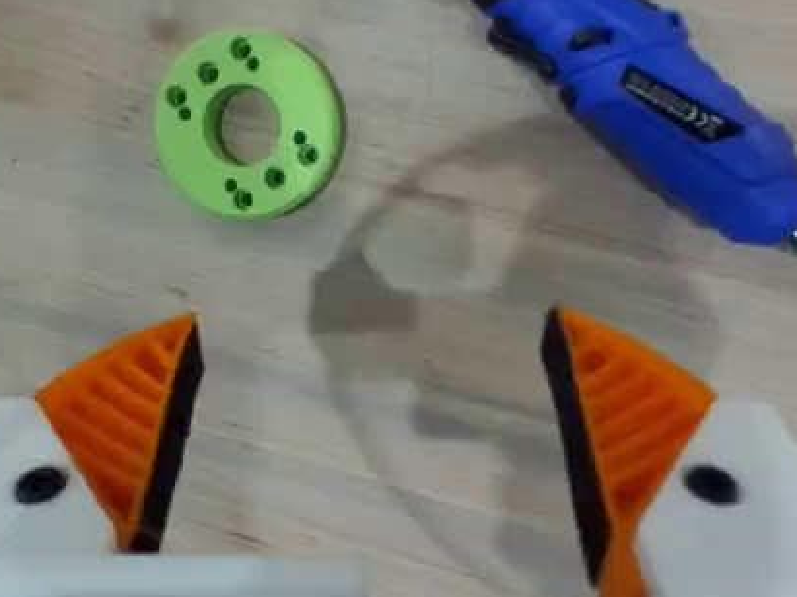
The real width of the green disc is roughly 91 millimetres.
Of the blue screwdriver and the green disc, nearest the camera position is the blue screwdriver.
